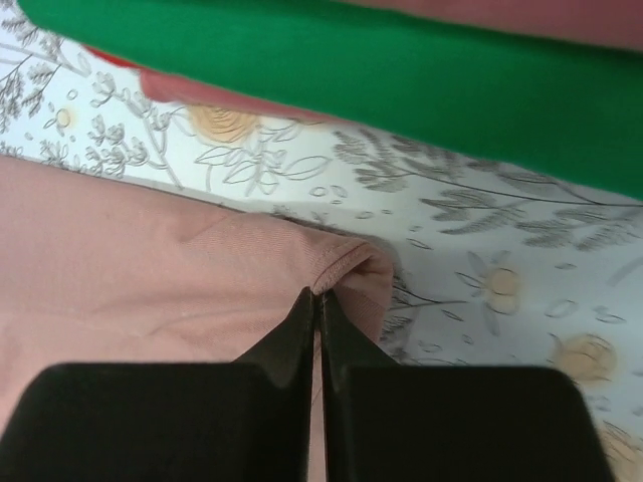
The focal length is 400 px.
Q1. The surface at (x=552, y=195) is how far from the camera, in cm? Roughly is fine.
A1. 13 cm

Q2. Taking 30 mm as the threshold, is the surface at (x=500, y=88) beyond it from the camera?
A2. yes

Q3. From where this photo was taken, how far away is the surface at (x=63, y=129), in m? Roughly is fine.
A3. 0.20 m

